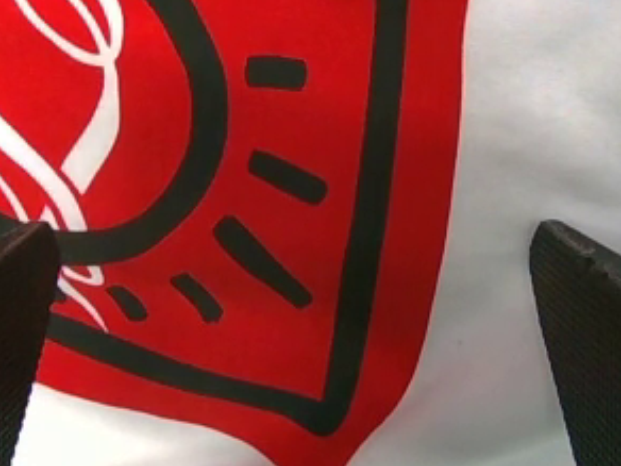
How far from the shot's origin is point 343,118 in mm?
158

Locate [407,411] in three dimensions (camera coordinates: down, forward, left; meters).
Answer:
(0.036, 0.178, -0.020)

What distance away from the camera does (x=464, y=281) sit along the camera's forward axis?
0.163 meters

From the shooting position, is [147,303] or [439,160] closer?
[439,160]

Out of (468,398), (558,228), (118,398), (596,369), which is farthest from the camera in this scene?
(118,398)

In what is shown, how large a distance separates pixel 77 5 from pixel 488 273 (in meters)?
0.098

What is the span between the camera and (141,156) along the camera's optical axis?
17.5cm

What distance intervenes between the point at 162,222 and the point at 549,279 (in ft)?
0.267

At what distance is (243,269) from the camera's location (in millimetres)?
178

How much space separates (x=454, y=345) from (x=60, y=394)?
0.099 metres

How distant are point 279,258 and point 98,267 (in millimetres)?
44

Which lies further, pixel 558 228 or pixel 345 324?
pixel 345 324

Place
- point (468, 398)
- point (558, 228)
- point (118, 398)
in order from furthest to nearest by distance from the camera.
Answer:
point (118, 398)
point (468, 398)
point (558, 228)

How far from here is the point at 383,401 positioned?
0.179 m

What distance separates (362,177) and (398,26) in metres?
0.030

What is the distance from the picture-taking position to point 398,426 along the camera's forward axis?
0.180 metres

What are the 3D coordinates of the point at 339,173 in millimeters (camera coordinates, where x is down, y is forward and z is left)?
(-12, 162, -6)

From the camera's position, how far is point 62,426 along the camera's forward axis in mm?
212

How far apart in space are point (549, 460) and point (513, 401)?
1.4 centimetres

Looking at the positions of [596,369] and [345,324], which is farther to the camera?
[345,324]

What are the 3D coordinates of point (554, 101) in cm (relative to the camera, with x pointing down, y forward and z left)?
(-2.3, 14.5, -4.3)

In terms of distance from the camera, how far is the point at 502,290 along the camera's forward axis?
0.161 meters

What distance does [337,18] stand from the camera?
151 millimetres
